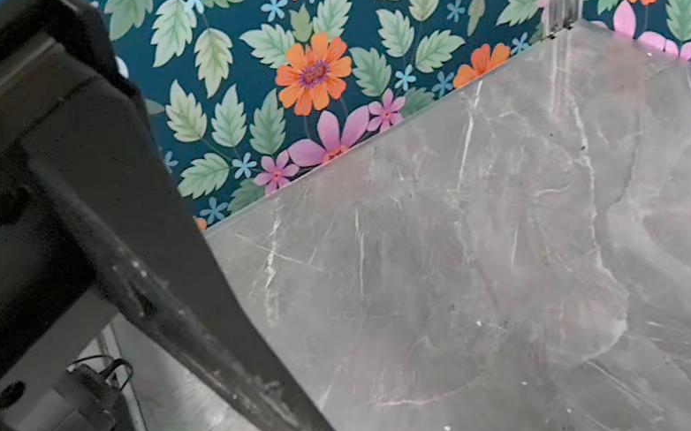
Depth comparison of point 523,283 and point 170,136: the farther is point 170,136.
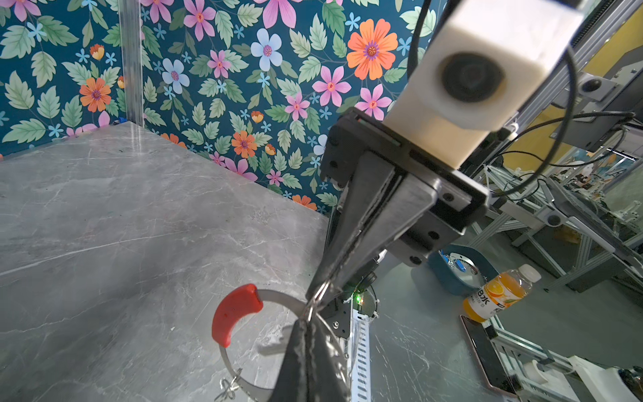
Depth comparison of point 171,64 and point 503,373: the farther is point 171,64.
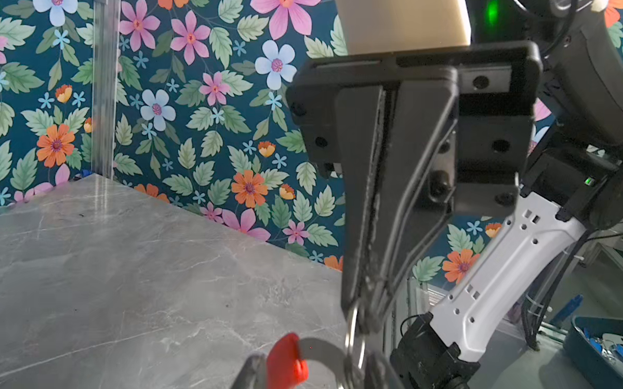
Depth comparison of point 548,17 and point 424,56: the farther is point 548,17.
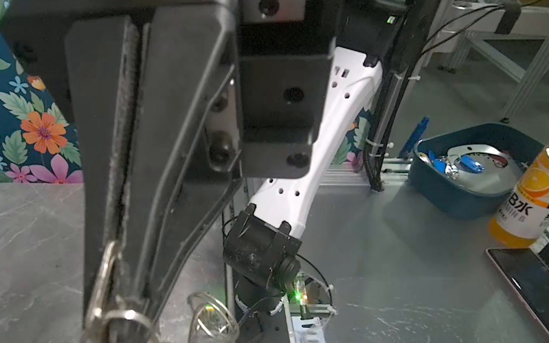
Depth comparison of point 325,50 and point 357,227: the farther is point 357,227.
